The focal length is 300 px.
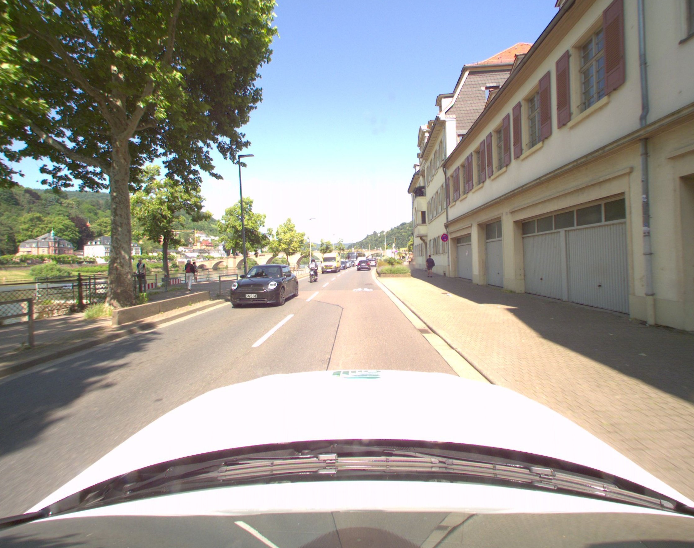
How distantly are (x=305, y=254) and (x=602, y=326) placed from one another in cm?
5243

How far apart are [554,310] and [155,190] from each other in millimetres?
22058

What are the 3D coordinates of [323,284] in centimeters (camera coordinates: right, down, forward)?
(-149, 62, 1894)

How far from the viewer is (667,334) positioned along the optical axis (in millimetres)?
5202

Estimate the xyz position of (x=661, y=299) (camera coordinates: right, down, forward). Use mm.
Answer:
(6123, 492, 5755)

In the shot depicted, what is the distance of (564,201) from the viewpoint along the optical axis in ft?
27.4

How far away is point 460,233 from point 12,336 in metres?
18.5

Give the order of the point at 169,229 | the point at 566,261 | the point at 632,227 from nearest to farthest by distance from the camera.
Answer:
1. the point at 632,227
2. the point at 566,261
3. the point at 169,229

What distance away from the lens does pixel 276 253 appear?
1759 inches

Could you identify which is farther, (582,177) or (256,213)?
(256,213)

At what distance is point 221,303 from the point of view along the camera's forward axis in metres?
11.3

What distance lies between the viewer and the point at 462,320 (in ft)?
23.1

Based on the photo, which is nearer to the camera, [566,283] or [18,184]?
[566,283]

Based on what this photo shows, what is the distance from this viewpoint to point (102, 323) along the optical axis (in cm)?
720

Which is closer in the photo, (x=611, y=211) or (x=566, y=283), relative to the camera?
(x=611, y=211)

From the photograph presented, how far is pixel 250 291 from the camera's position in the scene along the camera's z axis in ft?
34.0

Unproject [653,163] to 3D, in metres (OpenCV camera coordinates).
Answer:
(6.05, -2.15, 5.68)

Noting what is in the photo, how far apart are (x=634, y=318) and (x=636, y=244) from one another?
155 cm

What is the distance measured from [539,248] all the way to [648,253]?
185 inches

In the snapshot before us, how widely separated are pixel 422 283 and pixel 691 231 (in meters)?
12.6

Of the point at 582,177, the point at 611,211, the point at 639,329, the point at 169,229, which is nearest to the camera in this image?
the point at 639,329

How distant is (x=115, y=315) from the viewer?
28.1 ft

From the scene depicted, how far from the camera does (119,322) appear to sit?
7.31 meters
